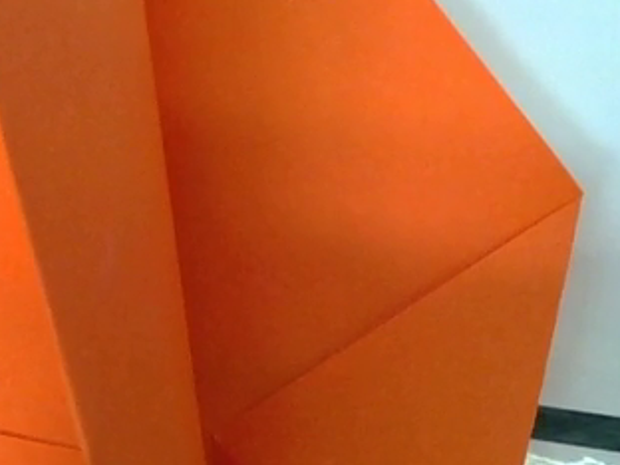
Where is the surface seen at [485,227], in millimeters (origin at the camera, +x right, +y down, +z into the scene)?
(20, 0, 96)

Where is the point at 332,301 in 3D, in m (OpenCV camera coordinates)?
(0.002, 0.008, 0.094)

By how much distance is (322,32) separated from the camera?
98 millimetres

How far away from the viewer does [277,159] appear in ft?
0.31

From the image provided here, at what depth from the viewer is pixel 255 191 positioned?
9.5 centimetres

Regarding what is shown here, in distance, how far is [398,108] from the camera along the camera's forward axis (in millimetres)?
98

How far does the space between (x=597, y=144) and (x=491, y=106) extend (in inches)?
0.54

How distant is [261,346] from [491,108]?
39 mm

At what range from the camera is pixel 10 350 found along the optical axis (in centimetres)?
9.7

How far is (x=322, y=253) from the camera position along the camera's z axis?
9.5cm

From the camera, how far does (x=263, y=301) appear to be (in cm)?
9.4

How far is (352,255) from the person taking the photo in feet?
0.31

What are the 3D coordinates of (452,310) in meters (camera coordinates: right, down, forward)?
(0.016, 0.009, 0.095)

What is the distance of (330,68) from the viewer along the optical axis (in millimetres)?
98

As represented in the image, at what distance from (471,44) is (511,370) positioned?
1.60 inches

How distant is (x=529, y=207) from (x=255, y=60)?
0.121ft

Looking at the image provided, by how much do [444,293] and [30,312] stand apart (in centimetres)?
5.2

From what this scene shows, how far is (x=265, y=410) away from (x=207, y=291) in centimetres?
1.6
